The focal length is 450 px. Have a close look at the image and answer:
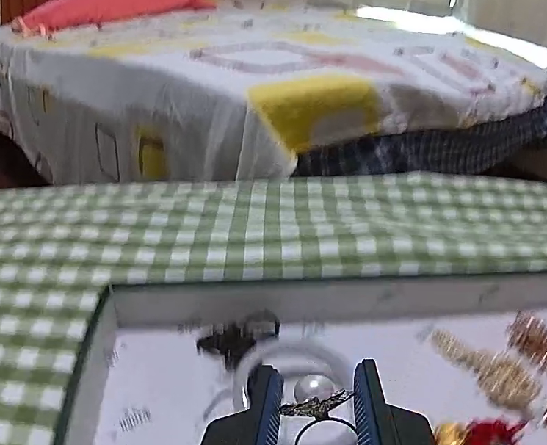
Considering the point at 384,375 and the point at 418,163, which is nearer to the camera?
the point at 384,375

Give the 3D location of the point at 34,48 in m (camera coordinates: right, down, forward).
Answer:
(-0.754, -0.554, 1.193)

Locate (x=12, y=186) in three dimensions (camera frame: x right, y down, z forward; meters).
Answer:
(-1.086, -0.173, 1.641)

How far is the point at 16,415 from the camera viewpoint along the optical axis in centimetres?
20.8

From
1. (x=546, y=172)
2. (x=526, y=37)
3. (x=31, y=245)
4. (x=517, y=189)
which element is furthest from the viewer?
(x=546, y=172)

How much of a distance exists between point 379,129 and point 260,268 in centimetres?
39.3

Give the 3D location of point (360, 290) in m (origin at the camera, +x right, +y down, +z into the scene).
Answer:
(0.053, 0.041, 0.271)

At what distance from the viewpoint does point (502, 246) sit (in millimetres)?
349

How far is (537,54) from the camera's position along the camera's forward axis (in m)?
1.40

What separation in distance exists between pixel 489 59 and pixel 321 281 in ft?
4.00

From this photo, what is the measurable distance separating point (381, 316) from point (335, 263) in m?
0.06

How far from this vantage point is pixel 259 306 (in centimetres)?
26.8

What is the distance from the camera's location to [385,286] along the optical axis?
272mm

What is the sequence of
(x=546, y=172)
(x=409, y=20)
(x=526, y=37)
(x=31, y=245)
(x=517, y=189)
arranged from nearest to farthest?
(x=31, y=245) < (x=517, y=189) < (x=526, y=37) < (x=546, y=172) < (x=409, y=20)

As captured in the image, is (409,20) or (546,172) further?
(409,20)

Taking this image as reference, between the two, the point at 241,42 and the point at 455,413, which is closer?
the point at 455,413

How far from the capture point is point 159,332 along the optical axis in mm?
268

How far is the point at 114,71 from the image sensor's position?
731 mm

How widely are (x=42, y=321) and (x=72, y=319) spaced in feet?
0.07

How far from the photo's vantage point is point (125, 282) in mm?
259

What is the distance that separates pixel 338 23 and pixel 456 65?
570mm

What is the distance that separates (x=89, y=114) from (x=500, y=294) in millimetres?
797

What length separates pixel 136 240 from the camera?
364mm
